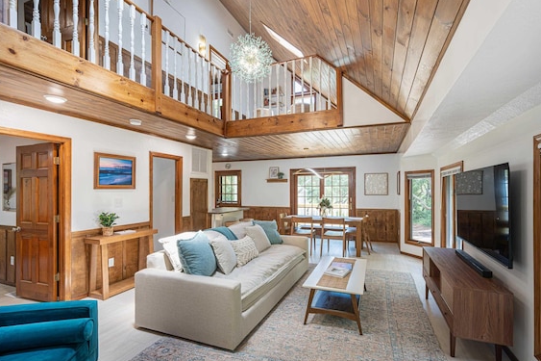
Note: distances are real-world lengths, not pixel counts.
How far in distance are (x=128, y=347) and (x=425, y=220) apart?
5120 millimetres

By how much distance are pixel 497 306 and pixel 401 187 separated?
3.92 meters

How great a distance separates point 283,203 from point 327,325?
16.6ft

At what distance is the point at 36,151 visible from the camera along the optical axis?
10.9 ft

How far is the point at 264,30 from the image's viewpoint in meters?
5.93

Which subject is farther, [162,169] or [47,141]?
[162,169]

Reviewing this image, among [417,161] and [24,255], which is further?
[417,161]

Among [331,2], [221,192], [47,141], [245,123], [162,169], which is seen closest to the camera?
[331,2]

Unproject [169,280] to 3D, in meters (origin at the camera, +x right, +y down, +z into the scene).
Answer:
(-0.91, 0.92, 2.36)

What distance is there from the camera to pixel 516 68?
127cm

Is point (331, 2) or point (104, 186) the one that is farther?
point (104, 186)

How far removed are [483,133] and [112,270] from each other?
198 inches

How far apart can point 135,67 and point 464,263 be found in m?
5.31

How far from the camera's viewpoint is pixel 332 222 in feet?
17.0

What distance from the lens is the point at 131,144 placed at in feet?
13.2

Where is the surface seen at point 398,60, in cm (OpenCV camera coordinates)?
(122, -114, 235)

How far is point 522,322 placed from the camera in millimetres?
1851

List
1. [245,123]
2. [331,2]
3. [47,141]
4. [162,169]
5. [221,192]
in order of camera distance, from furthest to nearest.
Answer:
[221,192], [162,169], [245,123], [47,141], [331,2]

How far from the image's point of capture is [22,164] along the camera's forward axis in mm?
3506

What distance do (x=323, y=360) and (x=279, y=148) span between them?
436 cm

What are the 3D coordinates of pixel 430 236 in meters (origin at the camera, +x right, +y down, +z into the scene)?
(3.14, 1.10, 4.76)

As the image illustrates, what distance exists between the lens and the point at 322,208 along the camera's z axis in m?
5.83

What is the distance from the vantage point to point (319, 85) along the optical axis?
4.29 metres
